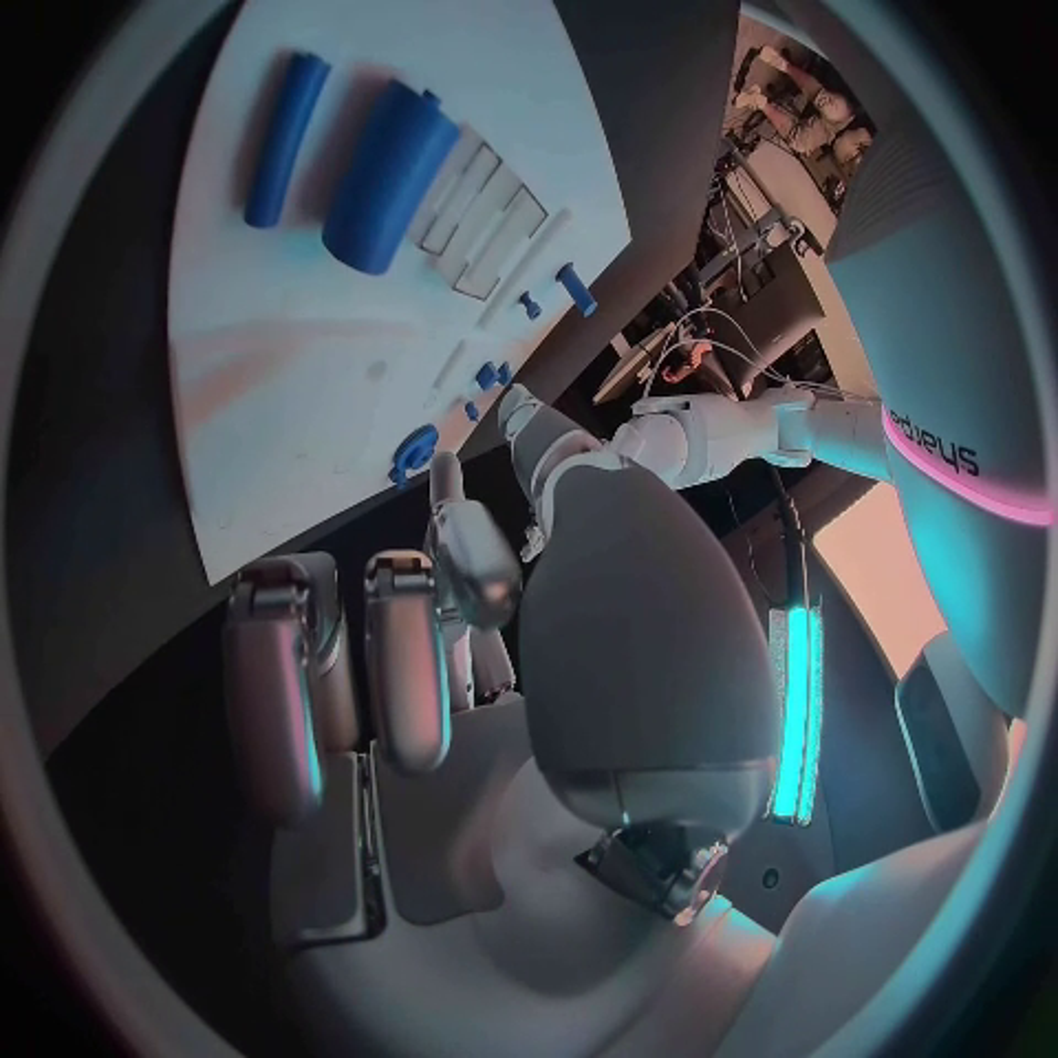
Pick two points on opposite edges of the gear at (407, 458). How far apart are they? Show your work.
Real span: about 7.3 cm
Edges: (389, 477), (436, 430)
Span in the image = sqrt((436 - 389)^2 + (477 - 430)^2) = 66 px
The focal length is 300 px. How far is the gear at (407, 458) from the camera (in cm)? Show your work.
Distance from the camera = focal length * real span / span in the image = 300 * 7.3 / 66 = 33.2 cm
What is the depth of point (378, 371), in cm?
18.7
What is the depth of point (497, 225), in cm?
13.4
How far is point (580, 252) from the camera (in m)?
0.236
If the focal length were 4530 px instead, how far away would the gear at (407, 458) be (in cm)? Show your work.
Distance from the camera = focal length * real span / span in the image = 4530 * 7.3 / 66 = 501.0 cm
